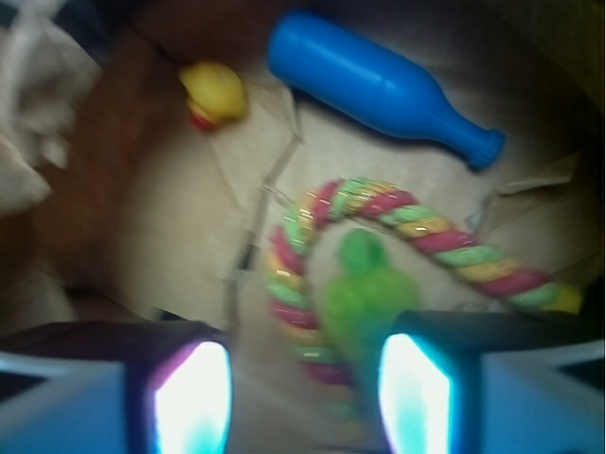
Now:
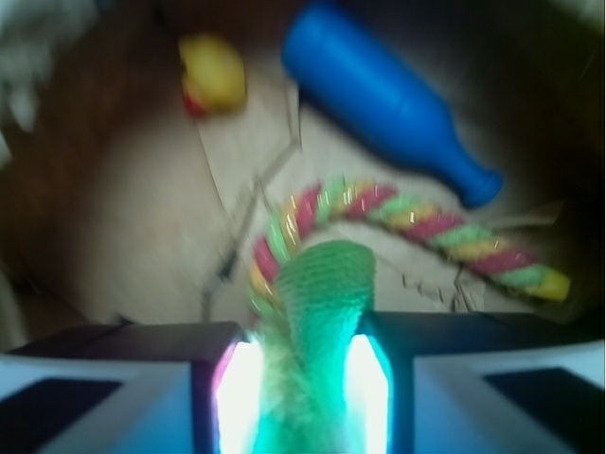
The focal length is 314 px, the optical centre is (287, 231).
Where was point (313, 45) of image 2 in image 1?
[293, 46]
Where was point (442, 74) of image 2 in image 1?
[427, 45]
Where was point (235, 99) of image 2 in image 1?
[237, 111]
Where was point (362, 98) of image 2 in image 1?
[346, 86]
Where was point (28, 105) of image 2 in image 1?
[59, 148]
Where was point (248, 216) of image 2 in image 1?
[262, 211]
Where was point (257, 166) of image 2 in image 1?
[265, 166]
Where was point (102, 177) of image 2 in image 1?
[137, 195]
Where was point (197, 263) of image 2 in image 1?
[223, 259]
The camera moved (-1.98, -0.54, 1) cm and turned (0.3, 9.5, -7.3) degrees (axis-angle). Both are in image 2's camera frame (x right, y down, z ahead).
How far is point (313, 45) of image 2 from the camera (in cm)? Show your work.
Match in image 1: (293, 46)
Lens distortion: small
With the camera's turn undone = (293, 46) rotated by (-0.3, -9.5, 7.3) degrees = (264, 46)
Parallax in x = 264 - 313 = -49 px
Pixels from centre = 264 - 287 = -23 px
Depth = (focal length * move right - pixels from centre * move ahead) / parallax = (314 * (-1.98) - (-23) * 1) / (-49) = (-621.72 - (-23)) / (-49) = -598.72 / (-49) = 12.2 cm
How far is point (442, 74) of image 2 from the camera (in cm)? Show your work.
Match in image 1: (427, 45)
Lens distortion: too large to triangulate
Estimated depth: about 13.8 cm
